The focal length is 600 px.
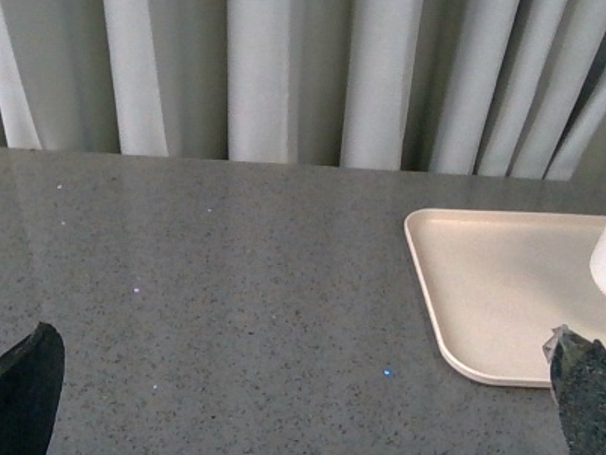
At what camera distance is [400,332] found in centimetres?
47.0

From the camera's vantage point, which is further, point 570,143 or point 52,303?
point 570,143

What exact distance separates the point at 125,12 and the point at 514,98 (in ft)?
1.368

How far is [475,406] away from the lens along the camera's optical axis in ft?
1.356

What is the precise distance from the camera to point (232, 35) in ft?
2.078

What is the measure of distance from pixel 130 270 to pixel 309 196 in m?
0.217

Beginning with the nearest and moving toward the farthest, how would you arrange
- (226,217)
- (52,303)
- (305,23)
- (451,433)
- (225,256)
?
(451,433)
(52,303)
(225,256)
(226,217)
(305,23)

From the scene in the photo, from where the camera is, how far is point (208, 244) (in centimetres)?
55.4

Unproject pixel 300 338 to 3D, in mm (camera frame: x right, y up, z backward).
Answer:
(-3, -83, -455)

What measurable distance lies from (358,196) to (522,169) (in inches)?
8.15

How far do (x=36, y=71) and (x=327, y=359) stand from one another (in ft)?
1.507

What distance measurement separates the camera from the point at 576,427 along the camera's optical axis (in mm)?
97

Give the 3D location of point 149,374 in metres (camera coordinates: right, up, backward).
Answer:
(-0.107, -0.102, -0.411)

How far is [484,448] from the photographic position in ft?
1.262

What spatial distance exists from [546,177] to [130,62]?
1.606ft

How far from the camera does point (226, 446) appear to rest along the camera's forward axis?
36.8cm

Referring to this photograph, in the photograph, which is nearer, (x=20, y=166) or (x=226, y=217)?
(x=226, y=217)

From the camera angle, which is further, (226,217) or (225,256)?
(226,217)

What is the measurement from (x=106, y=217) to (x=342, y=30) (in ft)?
1.060

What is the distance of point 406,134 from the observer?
726mm

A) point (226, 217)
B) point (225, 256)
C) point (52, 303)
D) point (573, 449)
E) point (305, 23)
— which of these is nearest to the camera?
point (573, 449)

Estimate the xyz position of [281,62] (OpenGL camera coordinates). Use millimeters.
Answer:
(-24, 175, -637)

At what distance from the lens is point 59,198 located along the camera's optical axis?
60.9 cm
